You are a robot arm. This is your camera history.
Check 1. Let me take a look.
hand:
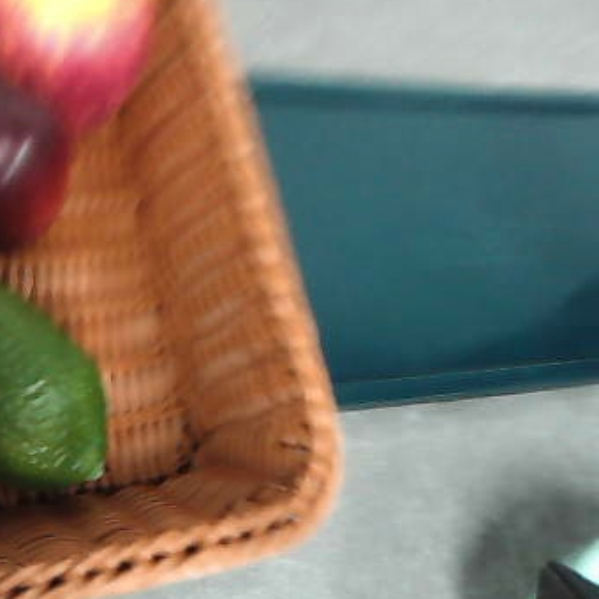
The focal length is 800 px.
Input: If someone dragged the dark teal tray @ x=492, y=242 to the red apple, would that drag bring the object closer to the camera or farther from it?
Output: Closer
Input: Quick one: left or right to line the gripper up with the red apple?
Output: Left
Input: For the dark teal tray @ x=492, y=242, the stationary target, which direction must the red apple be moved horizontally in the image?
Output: Right
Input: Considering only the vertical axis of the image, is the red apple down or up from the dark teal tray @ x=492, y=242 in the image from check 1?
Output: Up
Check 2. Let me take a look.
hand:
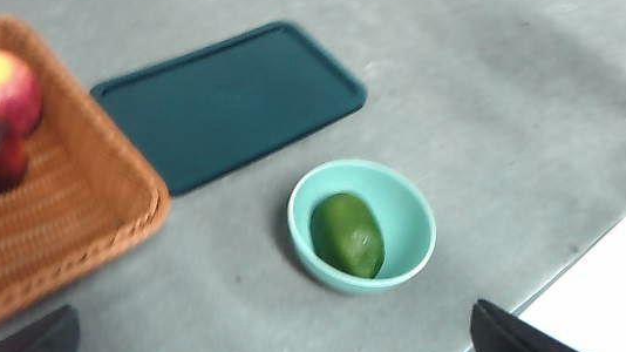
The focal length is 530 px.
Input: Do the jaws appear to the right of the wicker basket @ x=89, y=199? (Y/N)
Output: Y
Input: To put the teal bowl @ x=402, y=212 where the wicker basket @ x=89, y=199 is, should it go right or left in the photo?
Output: Left
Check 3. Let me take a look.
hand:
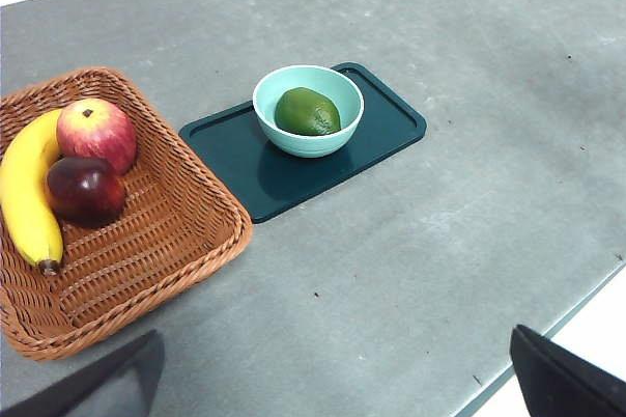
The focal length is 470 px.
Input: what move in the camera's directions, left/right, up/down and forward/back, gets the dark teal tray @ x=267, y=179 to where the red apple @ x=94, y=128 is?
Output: 14.9 cm left / 4.0 cm up / 7.7 cm back
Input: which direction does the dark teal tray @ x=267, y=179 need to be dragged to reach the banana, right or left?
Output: Left
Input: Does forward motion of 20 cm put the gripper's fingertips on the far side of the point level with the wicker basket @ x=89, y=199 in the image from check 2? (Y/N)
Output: N
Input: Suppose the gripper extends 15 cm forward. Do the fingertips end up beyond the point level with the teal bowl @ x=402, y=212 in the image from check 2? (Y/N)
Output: N
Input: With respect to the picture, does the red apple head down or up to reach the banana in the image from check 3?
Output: Down
